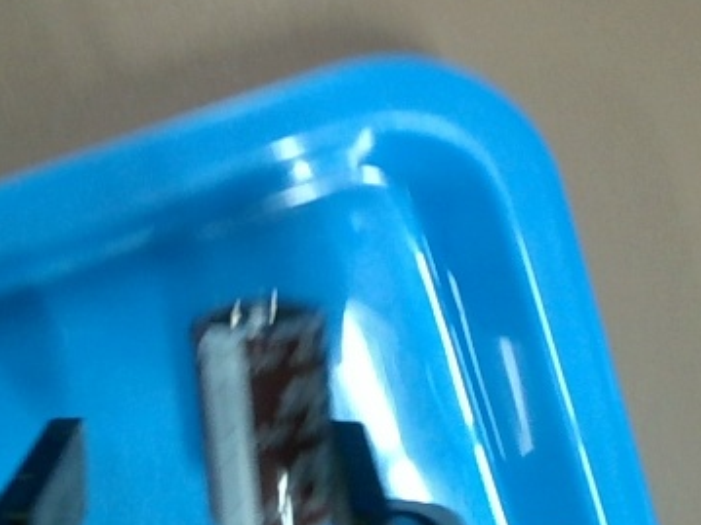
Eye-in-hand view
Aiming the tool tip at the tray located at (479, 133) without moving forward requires 5.4 cm right and 7.6 cm up.
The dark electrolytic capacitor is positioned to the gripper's right.
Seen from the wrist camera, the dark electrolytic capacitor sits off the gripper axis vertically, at 2.0 cm up.
